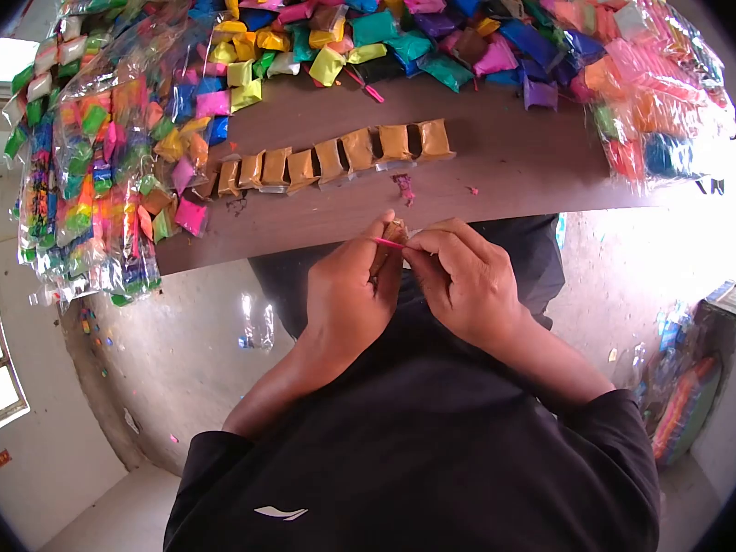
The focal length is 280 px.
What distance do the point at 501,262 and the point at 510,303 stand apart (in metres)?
0.042

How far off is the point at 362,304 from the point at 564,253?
106.5cm

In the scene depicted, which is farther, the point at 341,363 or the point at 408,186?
the point at 408,186

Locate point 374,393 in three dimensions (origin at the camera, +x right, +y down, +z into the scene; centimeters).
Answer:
(0.7, 12.2, 27.5)

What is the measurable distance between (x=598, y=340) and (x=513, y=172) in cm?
120.2

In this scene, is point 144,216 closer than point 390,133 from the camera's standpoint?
No

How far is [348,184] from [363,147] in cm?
5.9

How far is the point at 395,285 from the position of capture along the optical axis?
10.36 inches

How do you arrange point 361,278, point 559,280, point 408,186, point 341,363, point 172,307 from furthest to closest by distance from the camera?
point 172,307
point 559,280
point 408,186
point 341,363
point 361,278

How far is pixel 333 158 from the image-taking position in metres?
0.355

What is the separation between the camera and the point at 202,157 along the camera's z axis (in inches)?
15.91

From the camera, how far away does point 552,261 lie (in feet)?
1.312

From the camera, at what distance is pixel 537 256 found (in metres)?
0.398

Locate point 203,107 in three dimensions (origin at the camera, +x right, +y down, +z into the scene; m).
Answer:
(-0.272, -0.282, 0.350)

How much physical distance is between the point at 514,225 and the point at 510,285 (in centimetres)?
26.0

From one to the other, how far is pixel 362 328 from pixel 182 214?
1.327ft

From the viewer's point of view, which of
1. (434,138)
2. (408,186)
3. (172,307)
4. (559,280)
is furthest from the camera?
(172,307)

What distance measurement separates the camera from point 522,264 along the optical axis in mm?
398

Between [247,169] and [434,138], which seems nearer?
[434,138]

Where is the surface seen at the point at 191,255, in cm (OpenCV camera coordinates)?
(-32.7, -3.9, 45.0)

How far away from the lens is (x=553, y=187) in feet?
1.103

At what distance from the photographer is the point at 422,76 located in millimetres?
326

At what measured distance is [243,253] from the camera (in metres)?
0.428
